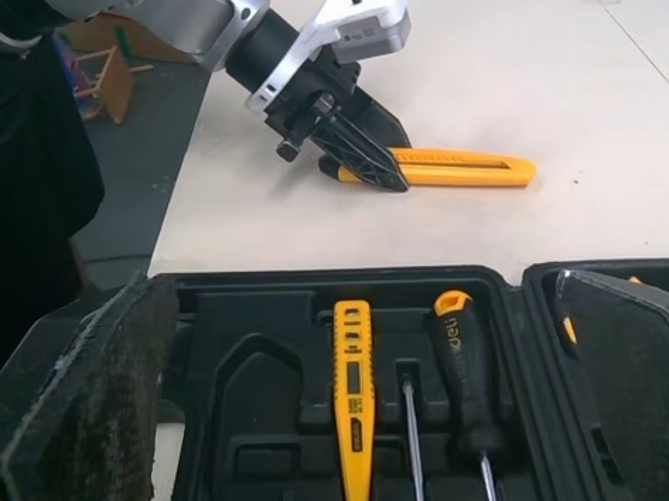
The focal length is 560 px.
<question>Estimate how far from the lens the spot at (412, 292) is.</question>
<answer>Roughly 28.7 centimetres</answer>
<question>How much is the distance from the spot at (487, 457) to the spot at (303, 133)?</question>
<answer>Roughly 20.7 centimetres</answer>
<question>Quick check: how far is the spot at (562, 488) from the spot at (545, 200)?</question>
<answer>Roughly 19.7 centimetres</answer>
